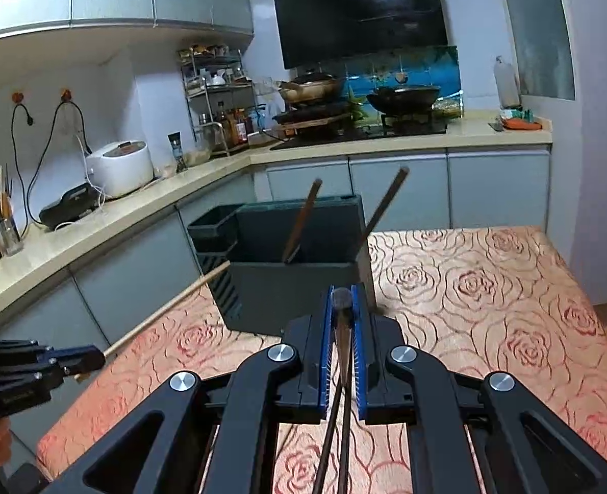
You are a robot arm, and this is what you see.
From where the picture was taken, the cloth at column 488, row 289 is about 1.2 ft away.
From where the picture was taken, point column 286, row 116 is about 4.3 ft away.
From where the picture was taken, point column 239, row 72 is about 5.1 ft away.
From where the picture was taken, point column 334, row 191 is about 4.0 ft away.
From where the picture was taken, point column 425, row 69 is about 4.2 ft away.
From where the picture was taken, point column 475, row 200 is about 3.2 ft away.
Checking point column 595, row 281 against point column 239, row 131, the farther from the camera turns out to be point column 239, row 131.
